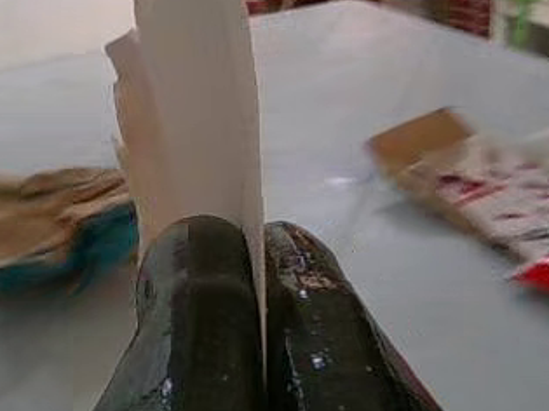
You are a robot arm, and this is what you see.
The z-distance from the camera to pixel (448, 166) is 39.0 cm.
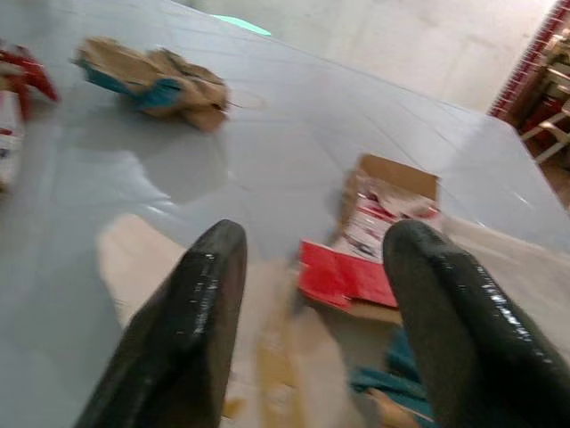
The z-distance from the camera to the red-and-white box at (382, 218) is 26.1 cm.
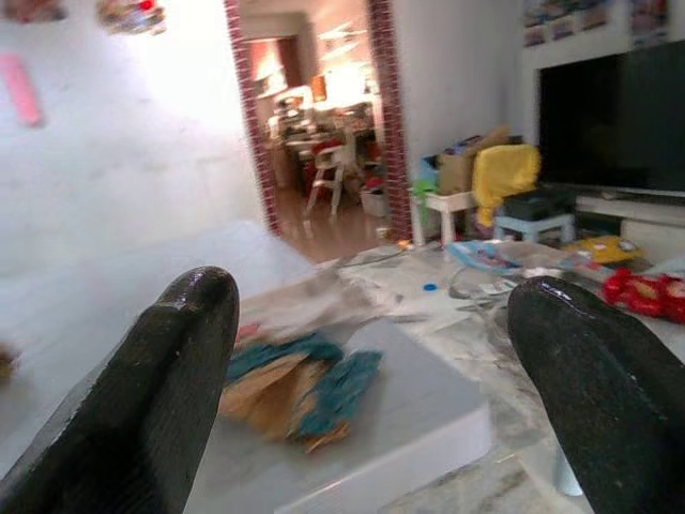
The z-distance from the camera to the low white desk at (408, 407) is 33.7 cm.
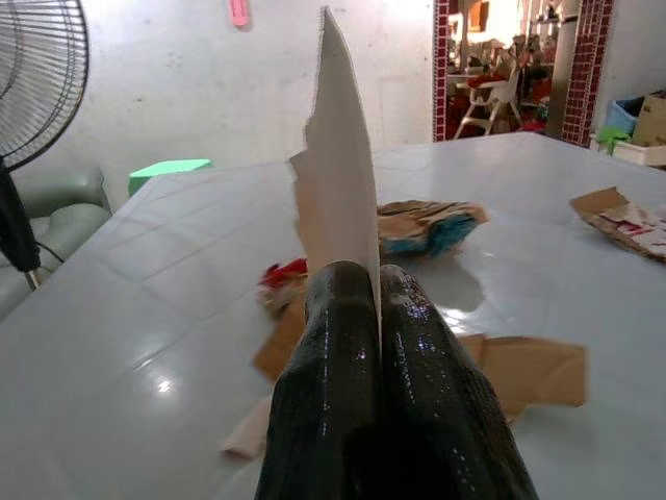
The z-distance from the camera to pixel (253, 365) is 27.0 cm.
